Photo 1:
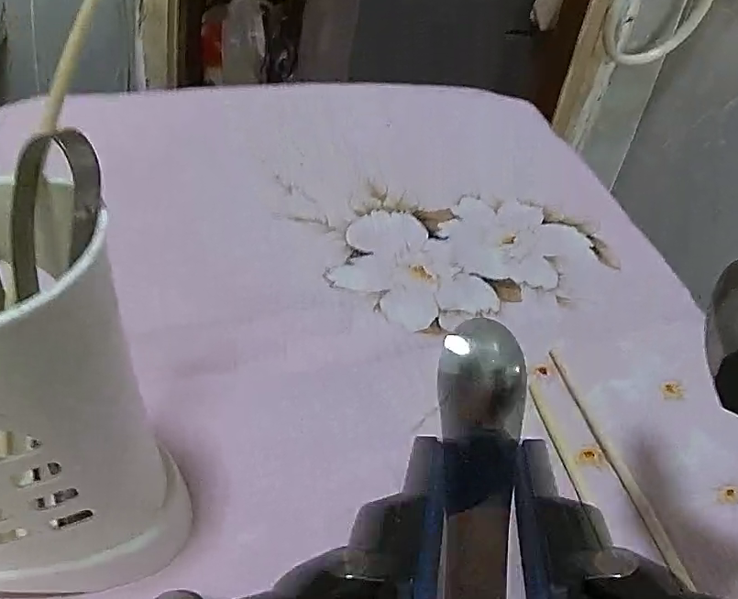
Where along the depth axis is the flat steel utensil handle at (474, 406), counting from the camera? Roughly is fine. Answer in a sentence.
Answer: The depth at the flat steel utensil handle at (474, 406) is 115 millimeters.
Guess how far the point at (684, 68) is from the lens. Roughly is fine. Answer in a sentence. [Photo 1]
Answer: The point at (684, 68) is at a depth of 785 millimeters.
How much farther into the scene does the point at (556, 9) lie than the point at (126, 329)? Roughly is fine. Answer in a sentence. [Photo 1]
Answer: Measured from the camera, the point at (556, 9) sits behind the point at (126, 329) by 807 millimeters.
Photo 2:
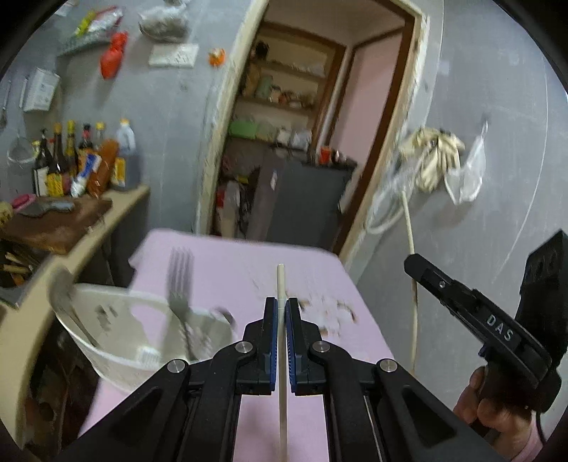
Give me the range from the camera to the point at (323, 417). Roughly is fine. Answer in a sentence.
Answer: The camera is separated from the point at (323, 417) by 227 millimeters.
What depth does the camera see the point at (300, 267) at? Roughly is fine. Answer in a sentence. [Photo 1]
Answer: Measured from the camera, the point at (300, 267) is 305 millimeters away.
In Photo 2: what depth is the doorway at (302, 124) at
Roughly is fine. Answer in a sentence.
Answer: The distance between the lens and the doorway at (302, 124) is 1905 millimeters.
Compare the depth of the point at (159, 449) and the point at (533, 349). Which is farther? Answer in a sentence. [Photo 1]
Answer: Between the point at (159, 449) and the point at (533, 349), the greater distance from the camera belongs to the point at (533, 349).
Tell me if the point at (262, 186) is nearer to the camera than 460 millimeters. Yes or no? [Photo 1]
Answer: yes
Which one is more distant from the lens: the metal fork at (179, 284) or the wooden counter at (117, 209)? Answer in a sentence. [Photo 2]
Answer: Between the metal fork at (179, 284) and the wooden counter at (117, 209), the one lying at greater depth is the wooden counter.
